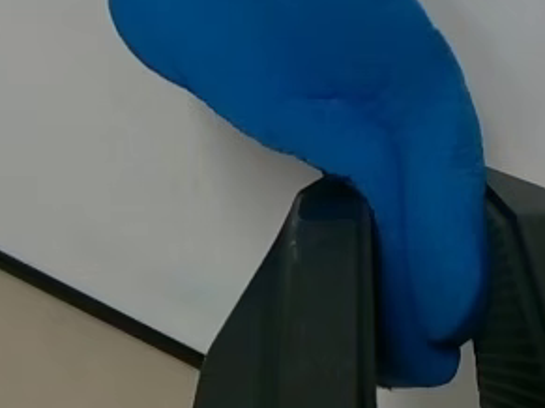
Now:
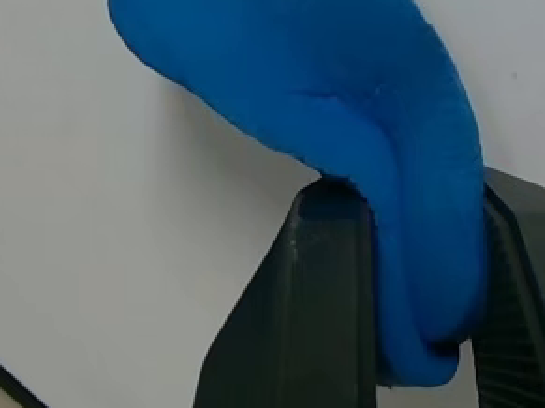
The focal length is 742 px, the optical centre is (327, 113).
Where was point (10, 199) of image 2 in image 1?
out of view
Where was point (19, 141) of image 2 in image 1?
out of view
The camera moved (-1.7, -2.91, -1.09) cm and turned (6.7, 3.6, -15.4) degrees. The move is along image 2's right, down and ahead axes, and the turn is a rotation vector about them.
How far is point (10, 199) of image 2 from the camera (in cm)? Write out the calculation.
Same point in image 1: out of view, so can't triangulate
Estimated depth ≈ 13.9 cm
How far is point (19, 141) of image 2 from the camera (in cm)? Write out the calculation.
Same point in image 1: out of view, so can't triangulate
Estimated depth ≈ 13.5 cm
